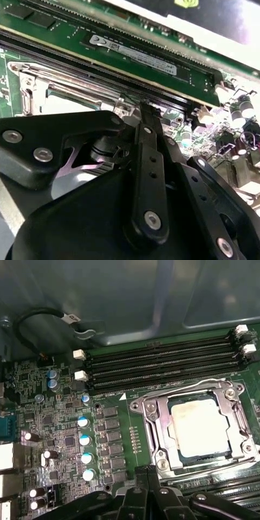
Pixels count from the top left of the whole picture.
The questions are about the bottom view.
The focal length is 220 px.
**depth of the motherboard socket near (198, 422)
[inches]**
6.8 inches

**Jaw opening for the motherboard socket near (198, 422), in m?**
0.084 meters

